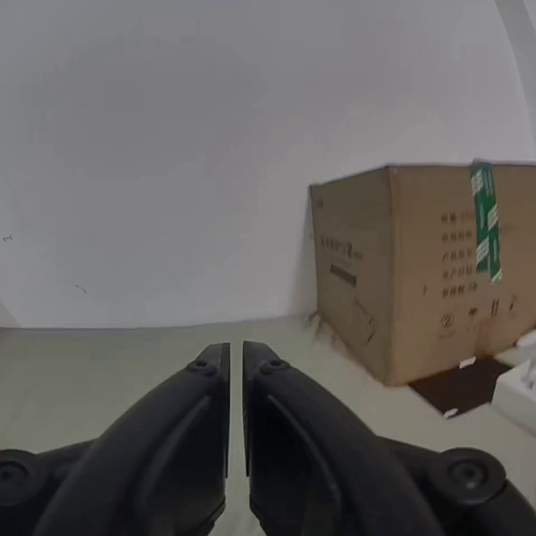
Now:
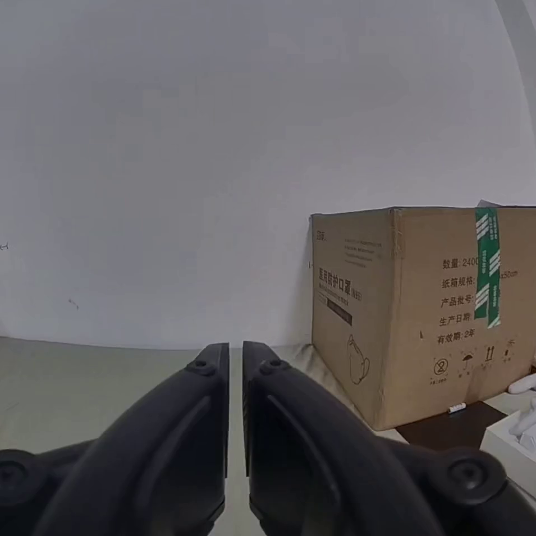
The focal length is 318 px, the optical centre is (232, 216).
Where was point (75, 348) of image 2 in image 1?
[84, 333]
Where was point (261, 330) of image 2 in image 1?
[267, 302]
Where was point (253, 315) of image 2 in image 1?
[257, 287]
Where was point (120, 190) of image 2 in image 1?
[119, 173]
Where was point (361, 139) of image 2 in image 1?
[354, 108]
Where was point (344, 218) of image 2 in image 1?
[341, 183]
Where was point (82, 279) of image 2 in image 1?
[87, 264]
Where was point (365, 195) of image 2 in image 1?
[361, 163]
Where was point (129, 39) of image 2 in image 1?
[118, 25]
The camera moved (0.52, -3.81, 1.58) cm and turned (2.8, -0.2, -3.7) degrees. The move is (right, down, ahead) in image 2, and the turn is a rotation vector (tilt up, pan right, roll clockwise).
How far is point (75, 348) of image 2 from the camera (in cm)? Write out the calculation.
Same point in image 1: (84, 333)
Lens distortion: too large to triangulate
Depth ≈ 106.4 cm
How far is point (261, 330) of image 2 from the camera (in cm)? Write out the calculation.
Same point in image 1: (267, 302)
Lens distortion: small
Without the rotation = (267, 302) rotated by (-2.8, 0.2, 3.7) degrees = (262, 321)
Disparity in y = 321 - 330 = -9 px, too small to triangulate
Depth ≈ 115.8 cm
